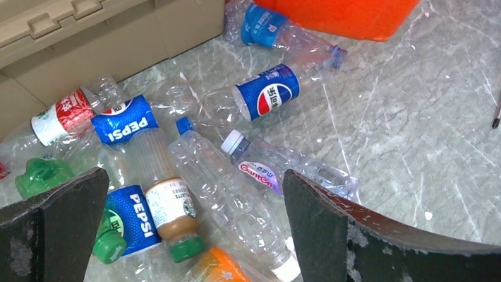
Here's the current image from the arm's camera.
Input: Would lining up on the orange bin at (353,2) mean heading right?
Output: Yes
Input: gripper pushed 21 cm where it points... still short of the orange bin?
Output: Yes
